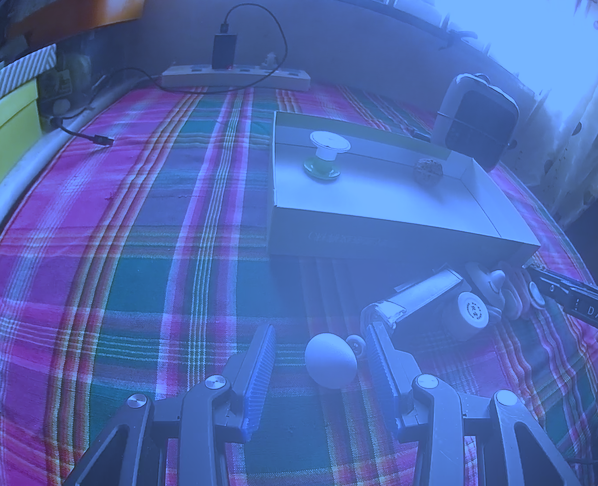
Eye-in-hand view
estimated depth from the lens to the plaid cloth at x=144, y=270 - 13.8 centimetres
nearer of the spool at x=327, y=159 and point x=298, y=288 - point x=298, y=288
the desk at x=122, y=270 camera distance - 13.5 centimetres
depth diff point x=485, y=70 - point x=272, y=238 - 31.6 centimetres
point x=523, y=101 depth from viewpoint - 51.0 centimetres
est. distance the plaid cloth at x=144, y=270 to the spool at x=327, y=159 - 15.9 centimetres
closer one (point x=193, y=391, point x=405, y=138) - point x=193, y=391
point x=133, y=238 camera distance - 15.1 centimetres
